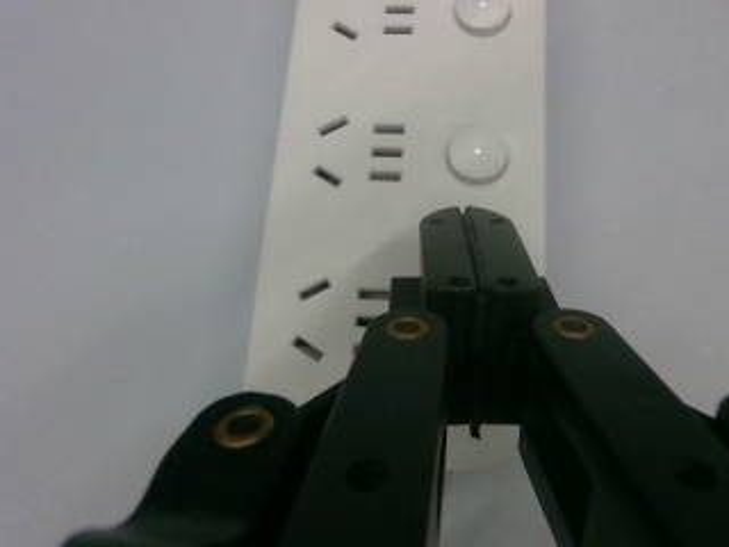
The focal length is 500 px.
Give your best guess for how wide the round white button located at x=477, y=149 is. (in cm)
1.5 centimeters
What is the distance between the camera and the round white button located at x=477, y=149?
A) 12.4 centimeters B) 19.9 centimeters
A) 12.4 centimeters
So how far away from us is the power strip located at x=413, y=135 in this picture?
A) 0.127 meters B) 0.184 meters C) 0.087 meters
A) 0.127 meters
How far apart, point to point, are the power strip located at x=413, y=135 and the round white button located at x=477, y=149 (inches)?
0.7 inches
